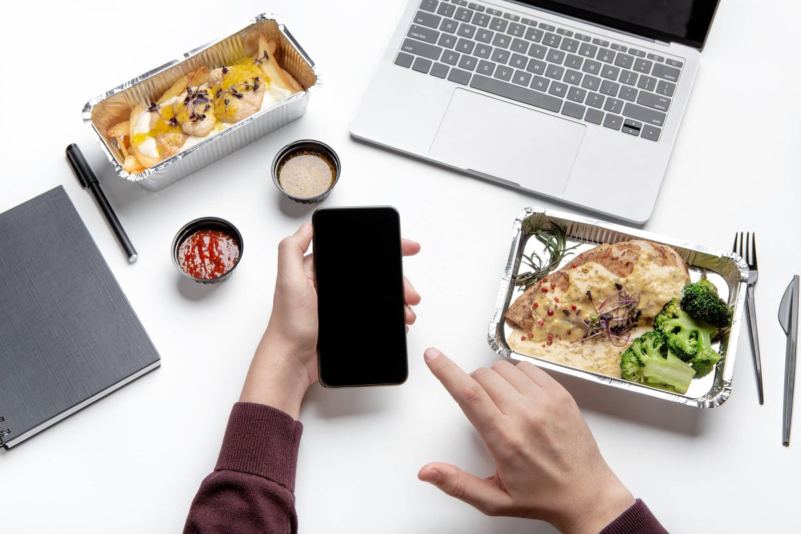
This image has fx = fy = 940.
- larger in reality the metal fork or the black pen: The metal fork.
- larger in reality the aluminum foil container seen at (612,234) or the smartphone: The aluminum foil container.
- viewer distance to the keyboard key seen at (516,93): 933mm.
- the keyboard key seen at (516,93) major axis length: 93mm.
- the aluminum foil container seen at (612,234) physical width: 145mm.
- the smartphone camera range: 826mm.
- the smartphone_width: 75mm.
